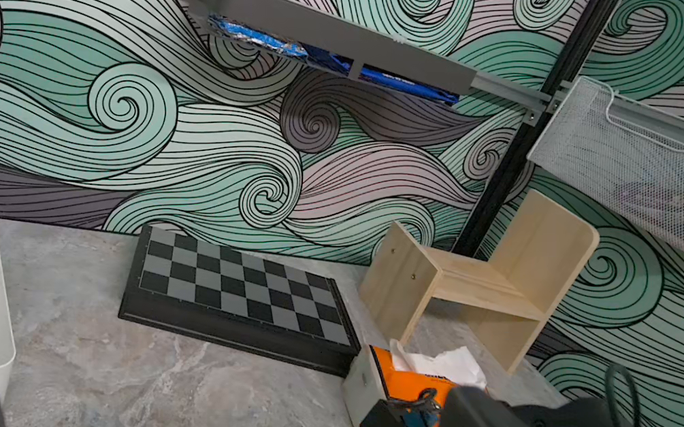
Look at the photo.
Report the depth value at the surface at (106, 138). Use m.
0.616

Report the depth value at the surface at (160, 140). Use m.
0.663

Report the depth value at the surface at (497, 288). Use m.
0.828

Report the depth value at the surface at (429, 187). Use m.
0.993

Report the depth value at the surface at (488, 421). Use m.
0.095

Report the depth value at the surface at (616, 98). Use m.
0.837

